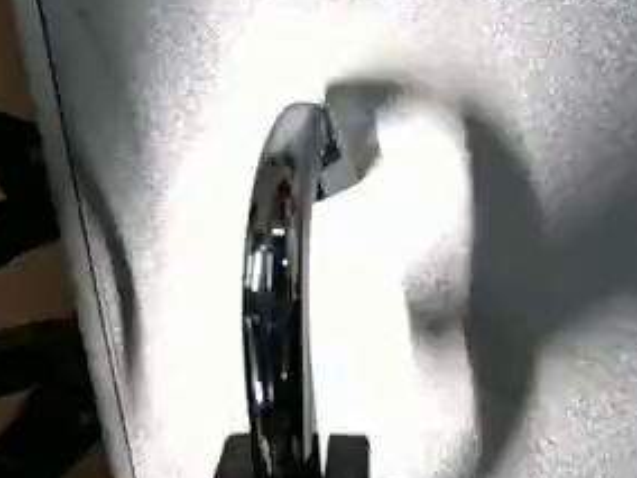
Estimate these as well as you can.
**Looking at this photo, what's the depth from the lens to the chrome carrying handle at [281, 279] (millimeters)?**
Roughly 139 mm

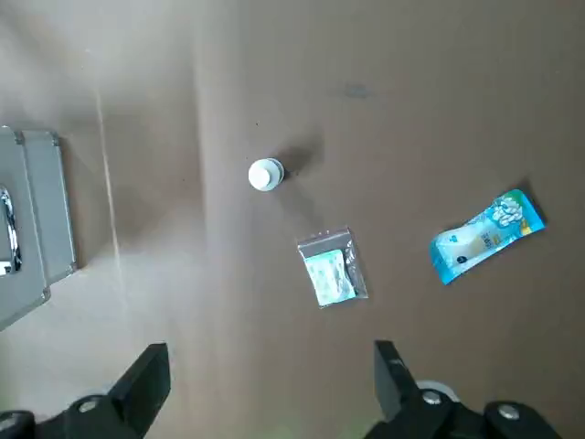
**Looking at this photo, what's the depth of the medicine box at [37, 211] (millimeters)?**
Roughly 547 mm

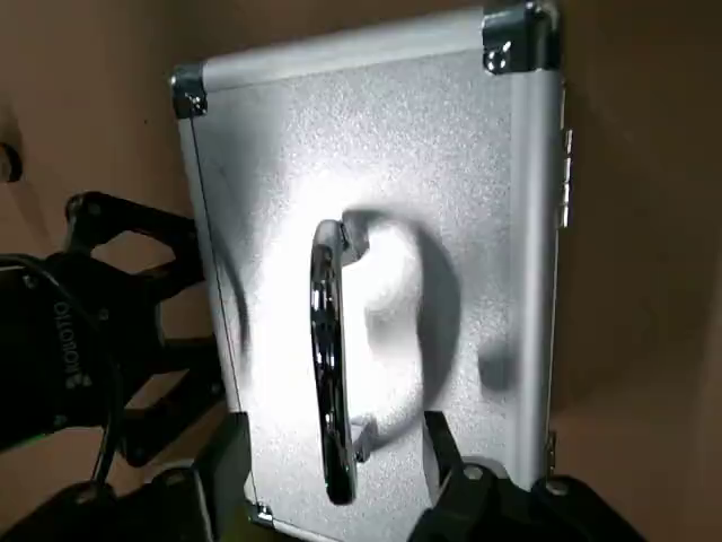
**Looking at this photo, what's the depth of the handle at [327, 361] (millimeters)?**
Roughly 145 mm

